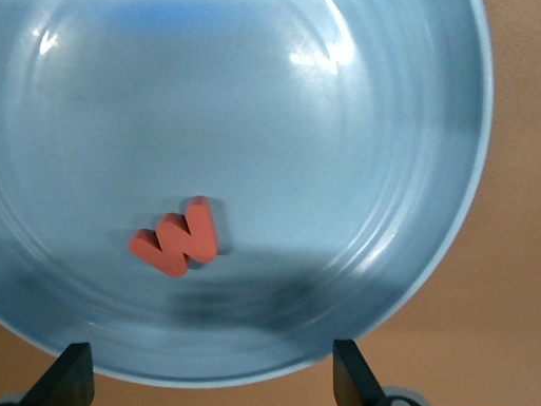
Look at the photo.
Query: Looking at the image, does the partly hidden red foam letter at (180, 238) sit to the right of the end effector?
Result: no
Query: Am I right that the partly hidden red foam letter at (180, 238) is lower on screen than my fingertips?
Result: no
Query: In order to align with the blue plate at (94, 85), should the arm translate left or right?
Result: left
